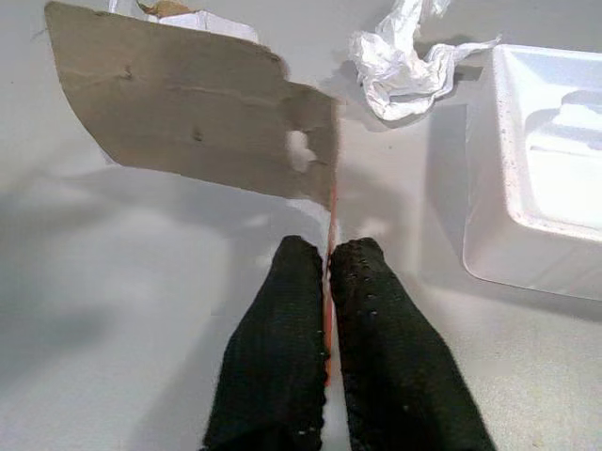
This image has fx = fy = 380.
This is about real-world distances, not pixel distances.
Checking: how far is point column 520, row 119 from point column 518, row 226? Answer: ~6.2 cm.
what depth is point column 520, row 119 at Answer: ~14.6 cm.
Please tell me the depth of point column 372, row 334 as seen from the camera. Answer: ~6.6 cm.
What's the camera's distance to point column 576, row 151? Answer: ~16.0 cm.
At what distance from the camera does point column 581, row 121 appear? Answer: ~15.9 cm.
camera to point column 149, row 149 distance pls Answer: ~14.4 cm.
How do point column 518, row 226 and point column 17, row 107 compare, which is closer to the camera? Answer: Point column 518, row 226.
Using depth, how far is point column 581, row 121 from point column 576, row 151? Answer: ~1.2 cm.
